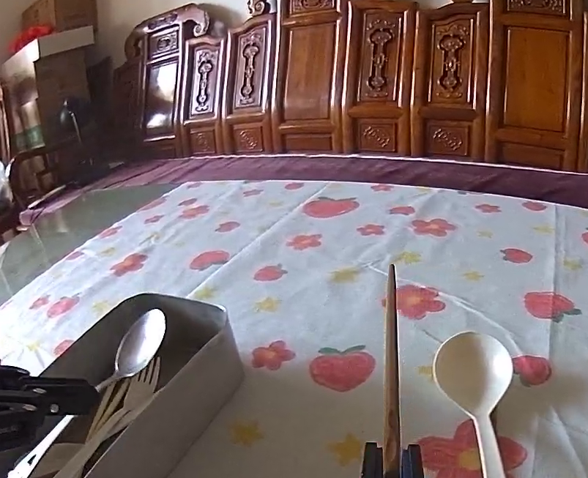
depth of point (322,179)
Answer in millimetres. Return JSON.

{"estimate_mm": 1159}

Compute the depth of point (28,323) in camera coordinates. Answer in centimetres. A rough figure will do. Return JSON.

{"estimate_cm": 50}

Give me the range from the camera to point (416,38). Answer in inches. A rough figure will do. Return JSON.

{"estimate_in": 49}

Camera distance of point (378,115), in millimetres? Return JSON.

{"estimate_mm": 1341}

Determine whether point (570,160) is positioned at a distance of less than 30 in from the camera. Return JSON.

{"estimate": false}

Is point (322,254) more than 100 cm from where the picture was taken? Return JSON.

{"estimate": false}

